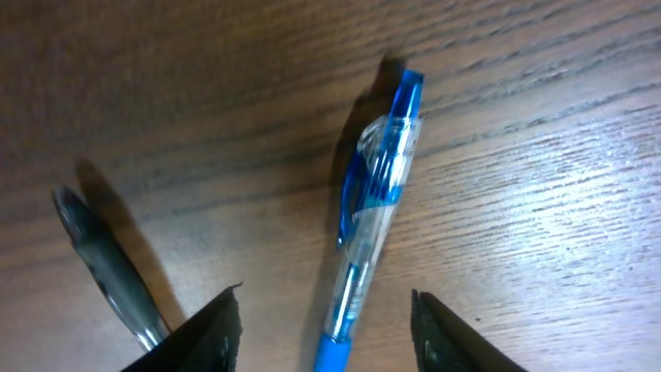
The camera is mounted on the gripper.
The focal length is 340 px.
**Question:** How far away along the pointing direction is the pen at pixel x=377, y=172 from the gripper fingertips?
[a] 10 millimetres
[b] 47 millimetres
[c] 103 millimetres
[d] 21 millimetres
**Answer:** a

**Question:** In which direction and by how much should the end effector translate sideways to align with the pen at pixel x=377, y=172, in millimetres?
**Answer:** 13 millimetres right

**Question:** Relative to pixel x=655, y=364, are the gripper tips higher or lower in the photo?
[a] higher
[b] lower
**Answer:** a

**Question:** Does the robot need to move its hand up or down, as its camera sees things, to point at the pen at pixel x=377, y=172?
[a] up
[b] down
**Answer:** a

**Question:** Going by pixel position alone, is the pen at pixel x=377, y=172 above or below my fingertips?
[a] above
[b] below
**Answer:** a

